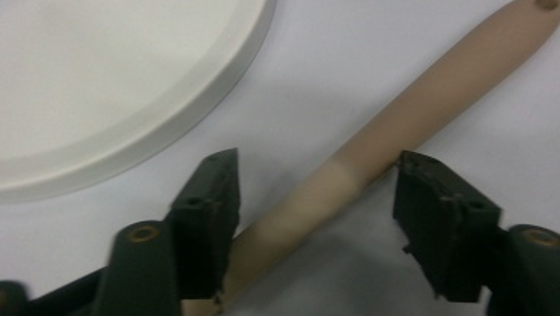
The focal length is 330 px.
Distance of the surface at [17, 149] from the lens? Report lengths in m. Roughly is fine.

0.12 m

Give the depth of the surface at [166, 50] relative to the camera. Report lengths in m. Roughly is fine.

0.13 m

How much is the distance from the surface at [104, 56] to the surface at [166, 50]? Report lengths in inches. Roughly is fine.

1 in

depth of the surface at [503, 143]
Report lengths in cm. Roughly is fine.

12 cm

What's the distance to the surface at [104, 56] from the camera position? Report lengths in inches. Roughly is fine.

5 in

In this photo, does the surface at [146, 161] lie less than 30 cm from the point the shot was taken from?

yes

